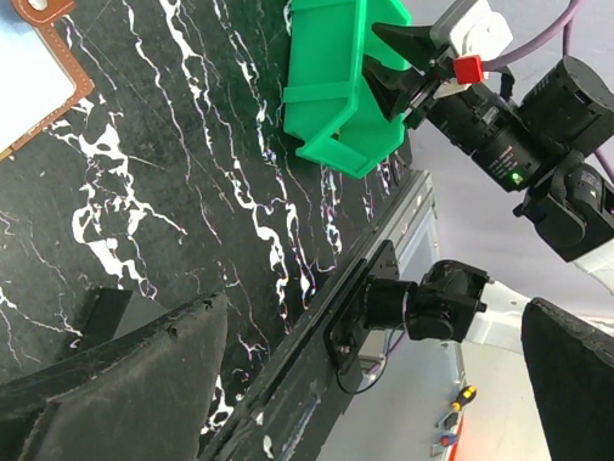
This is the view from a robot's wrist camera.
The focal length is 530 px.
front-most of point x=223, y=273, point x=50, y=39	Point x=50, y=39.
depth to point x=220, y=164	43 cm.
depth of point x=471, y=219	88 cm.
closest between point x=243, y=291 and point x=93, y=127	Point x=93, y=127.
